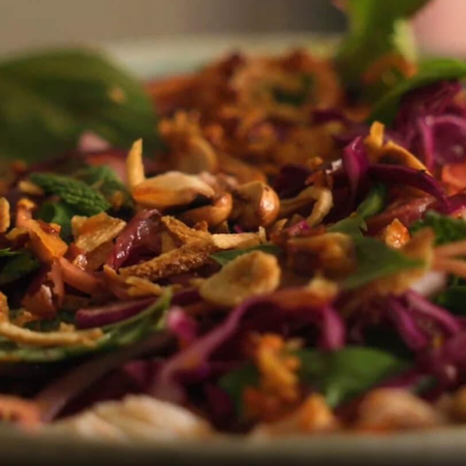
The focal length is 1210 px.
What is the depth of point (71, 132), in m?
0.320
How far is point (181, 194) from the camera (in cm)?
23.5
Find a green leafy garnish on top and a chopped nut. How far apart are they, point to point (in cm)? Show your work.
Green leafy garnish on top: pixel (377, 20), depth ≈ 33.5 cm
Chopped nut: pixel (395, 411), depth ≈ 17.8 cm
Offset across the image ≈ 8.3 cm
Depth offset = 33.5 − 17.8 = 15.7 cm
Distance = √(offset across the image² + depth offset²) = √(8.3² + 15.7²) = 17.8 cm
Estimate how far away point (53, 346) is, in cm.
20.2
